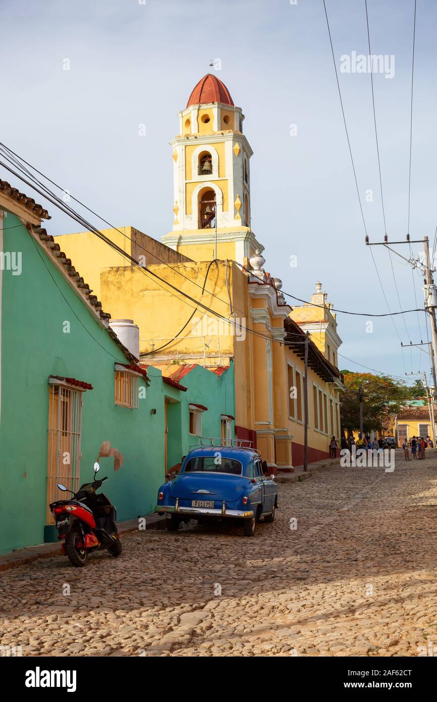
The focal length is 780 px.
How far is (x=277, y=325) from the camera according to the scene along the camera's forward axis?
28891mm

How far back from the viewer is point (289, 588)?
7711mm

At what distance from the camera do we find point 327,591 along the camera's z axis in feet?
24.4

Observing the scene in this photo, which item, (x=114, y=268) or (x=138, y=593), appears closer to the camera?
(x=138, y=593)

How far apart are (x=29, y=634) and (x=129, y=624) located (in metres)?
0.80

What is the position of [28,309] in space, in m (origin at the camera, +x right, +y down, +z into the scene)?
(-2.61, -0.56, 10.64)

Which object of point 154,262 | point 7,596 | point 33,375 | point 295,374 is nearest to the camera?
point 7,596

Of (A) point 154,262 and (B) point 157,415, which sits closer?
(B) point 157,415

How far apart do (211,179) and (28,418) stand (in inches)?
1074

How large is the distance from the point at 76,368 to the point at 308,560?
491cm

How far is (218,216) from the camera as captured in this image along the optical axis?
36812 millimetres

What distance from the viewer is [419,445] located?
136 feet

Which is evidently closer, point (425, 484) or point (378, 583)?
point (378, 583)

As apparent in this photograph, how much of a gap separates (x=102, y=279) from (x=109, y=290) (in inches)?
19.1

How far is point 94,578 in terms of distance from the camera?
27.2ft

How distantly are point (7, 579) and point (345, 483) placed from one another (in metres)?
18.0

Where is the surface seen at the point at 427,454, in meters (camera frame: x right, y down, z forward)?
(12.99, 6.46, 48.31)

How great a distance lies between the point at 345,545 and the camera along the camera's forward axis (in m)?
10.6

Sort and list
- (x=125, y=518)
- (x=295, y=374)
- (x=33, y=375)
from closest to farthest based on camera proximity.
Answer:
(x=33, y=375) → (x=125, y=518) → (x=295, y=374)

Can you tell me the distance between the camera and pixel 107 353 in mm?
13789

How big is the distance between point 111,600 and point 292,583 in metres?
1.96

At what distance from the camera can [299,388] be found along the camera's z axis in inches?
1416

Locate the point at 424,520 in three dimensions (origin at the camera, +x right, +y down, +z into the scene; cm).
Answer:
(353, 290, 1330)
